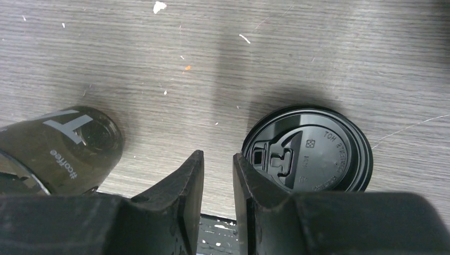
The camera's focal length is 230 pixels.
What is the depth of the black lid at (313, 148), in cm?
16.0
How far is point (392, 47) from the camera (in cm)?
14.8
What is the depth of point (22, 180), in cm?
12.2
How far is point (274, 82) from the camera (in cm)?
17.1
